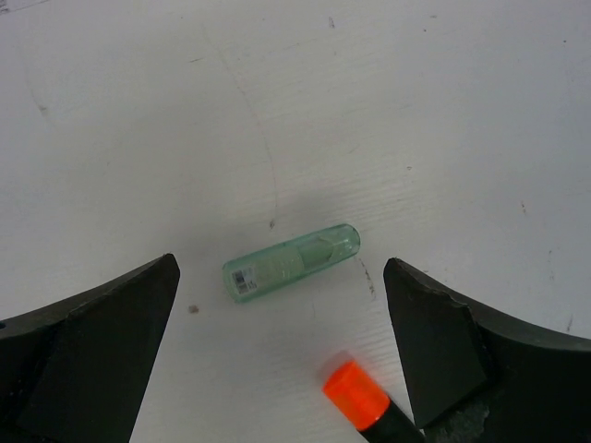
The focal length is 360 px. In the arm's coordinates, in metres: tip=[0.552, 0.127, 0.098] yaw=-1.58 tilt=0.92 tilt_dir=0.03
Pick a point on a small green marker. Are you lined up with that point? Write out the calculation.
Small green marker: pixel (263, 271)
Going straight down, the gripper lands at: (292, 258)
Gap right in the image ≈ -0.018 m
Gap up in the image ≈ -0.008 m
Image right, in the arm's axes = (cos(yaw), sin(yaw)) = (cos(-1.58), sin(-1.58)) = (-0.009, -1.000)
Image up, in the arm's axes = (-sin(yaw), cos(yaw)) = (1.000, -0.009)
Move = gap right * image right + gap up * image up = -0.018 * (-0.009, -1.000) + (-0.008) * (1.000, -0.009) = (-0.008, 0.018) m
New position = tip + move = (0.552, 0.127) + (-0.008, 0.018) = (0.544, 0.145) m
Length of the move = sqrt((-0.008)^2 + 0.018^2) = 0.01970 m
Lined up (within 0.02 m)? 0.01970 < 0.02, so yes
